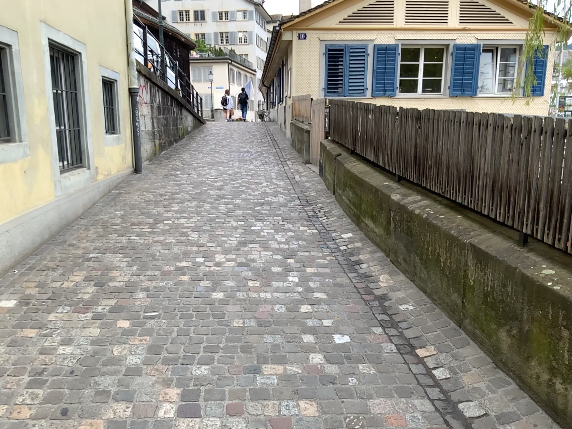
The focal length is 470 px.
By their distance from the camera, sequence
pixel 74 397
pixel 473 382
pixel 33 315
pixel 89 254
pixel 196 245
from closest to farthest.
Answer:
pixel 74 397
pixel 473 382
pixel 33 315
pixel 89 254
pixel 196 245

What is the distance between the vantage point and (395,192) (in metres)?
3.97

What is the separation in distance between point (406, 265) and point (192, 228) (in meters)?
2.30

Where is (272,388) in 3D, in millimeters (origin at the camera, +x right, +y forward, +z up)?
(-42, 2309, -847)

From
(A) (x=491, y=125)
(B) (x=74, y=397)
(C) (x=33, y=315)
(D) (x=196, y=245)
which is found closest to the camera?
(B) (x=74, y=397)

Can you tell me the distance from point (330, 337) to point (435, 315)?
2.46ft

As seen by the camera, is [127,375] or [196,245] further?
[196,245]

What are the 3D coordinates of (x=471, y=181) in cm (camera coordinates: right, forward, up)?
(119, 296, 21)

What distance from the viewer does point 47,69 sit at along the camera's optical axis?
427cm

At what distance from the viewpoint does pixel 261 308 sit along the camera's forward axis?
315 centimetres

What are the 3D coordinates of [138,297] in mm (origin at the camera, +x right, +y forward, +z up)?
(-977, 3248, -565)

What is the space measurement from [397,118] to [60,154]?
3.21m

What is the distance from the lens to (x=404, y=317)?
10.0 ft

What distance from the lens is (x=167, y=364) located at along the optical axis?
97.4 inches

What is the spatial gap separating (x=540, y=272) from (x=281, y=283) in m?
1.85

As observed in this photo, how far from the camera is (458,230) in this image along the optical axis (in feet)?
9.33

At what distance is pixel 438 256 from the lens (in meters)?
3.16

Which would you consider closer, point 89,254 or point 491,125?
point 491,125

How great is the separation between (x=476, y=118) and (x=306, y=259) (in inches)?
73.8

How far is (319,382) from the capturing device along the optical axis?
7.80 ft

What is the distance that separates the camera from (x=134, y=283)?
11.4 feet

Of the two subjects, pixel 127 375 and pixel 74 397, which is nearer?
pixel 74 397

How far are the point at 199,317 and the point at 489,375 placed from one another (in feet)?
5.54
